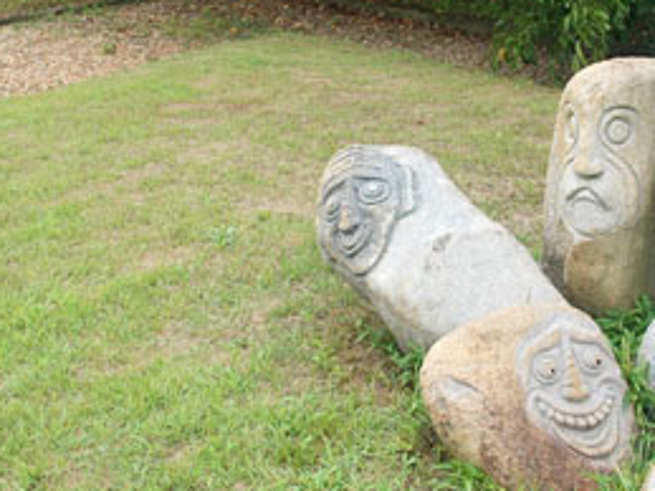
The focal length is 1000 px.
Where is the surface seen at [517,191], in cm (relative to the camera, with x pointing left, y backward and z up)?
(-117, -607, 33)

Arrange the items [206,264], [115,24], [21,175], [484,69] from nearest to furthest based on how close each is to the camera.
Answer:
1. [206,264]
2. [21,175]
3. [484,69]
4. [115,24]

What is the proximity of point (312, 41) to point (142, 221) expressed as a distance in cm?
567

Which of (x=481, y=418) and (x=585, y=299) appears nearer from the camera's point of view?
(x=481, y=418)

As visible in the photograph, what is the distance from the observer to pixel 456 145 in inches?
271

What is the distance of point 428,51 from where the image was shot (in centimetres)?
1064

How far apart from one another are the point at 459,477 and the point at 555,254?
1.25 metres

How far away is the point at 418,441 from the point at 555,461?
0.55m

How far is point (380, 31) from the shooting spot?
11.6m

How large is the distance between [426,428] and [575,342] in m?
0.65

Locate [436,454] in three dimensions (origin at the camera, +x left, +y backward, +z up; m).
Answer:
(-0.38, -3.50, -0.71)

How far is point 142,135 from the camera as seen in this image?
7.17m

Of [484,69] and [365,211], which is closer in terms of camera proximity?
[365,211]

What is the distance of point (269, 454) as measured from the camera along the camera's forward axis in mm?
3577

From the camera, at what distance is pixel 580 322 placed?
3.42 m

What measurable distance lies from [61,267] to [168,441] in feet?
5.52

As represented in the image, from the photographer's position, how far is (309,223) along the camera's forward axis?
18.2 ft

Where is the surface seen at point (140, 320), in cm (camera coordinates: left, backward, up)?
(82, -453, -32)

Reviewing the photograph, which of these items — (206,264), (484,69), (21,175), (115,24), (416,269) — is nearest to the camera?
(416,269)

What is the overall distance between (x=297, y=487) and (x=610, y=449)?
1030mm

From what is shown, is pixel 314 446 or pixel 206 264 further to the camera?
pixel 206 264

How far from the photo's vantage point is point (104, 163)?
661 centimetres

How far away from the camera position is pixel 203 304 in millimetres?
4670
